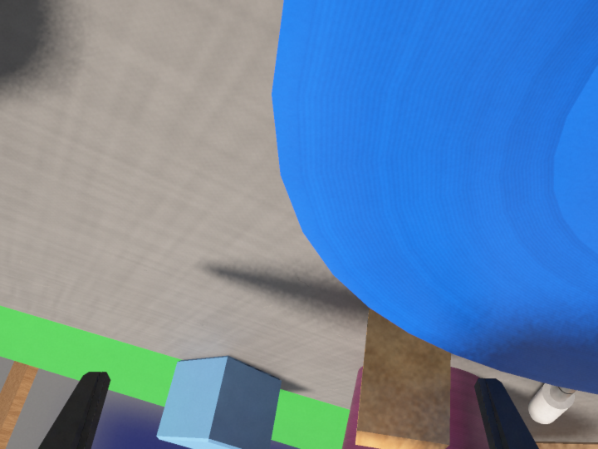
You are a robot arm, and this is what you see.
How far does the block at (403, 390) lie from the point of view of this shot?
=> Looks like 14.7 centimetres.
How far does the plug at (550, 403) lie from the point of view of this shot?
=> Looks like 19.2 centimetres.
How far does pixel (122, 368) lie from the point of view of this shot?
=> Looks like 31.4 centimetres.
